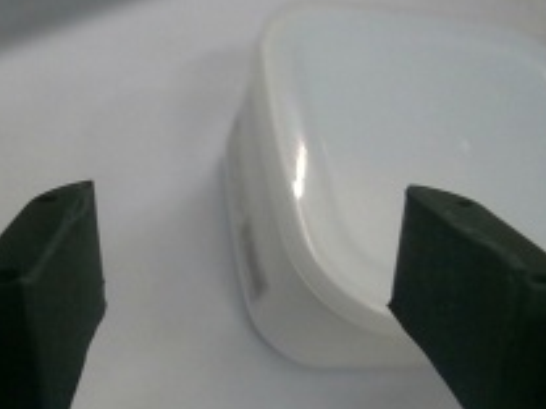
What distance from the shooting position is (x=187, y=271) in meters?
0.20

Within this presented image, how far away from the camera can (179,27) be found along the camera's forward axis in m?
0.26

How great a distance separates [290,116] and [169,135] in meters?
0.07

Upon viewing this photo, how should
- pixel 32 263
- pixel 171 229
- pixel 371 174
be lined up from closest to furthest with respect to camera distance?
pixel 32 263
pixel 371 174
pixel 171 229

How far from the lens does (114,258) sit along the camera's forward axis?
0.19 m

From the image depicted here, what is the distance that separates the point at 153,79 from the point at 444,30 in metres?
0.11

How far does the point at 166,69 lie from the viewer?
24.2cm

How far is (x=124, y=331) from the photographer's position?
177 millimetres

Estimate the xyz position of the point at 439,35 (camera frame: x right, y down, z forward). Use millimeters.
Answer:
(56, -58, 207)

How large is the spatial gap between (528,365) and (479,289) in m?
0.01

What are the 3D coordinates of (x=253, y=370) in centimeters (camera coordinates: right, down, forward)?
(-0.7, 5.5, 18.6)

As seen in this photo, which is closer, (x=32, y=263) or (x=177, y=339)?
(x=32, y=263)

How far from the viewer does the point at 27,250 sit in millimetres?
78

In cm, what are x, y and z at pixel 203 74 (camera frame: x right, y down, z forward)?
(-3.1, -5.6, 24.7)

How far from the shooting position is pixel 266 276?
185mm

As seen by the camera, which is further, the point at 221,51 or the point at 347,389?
the point at 221,51

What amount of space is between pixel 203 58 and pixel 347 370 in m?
0.14

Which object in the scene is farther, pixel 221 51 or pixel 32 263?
pixel 221 51

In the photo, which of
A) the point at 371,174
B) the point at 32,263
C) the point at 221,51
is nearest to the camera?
the point at 32,263

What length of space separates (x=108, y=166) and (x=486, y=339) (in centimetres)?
15.6

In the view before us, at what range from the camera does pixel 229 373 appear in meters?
0.18

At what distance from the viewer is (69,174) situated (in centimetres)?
20.0
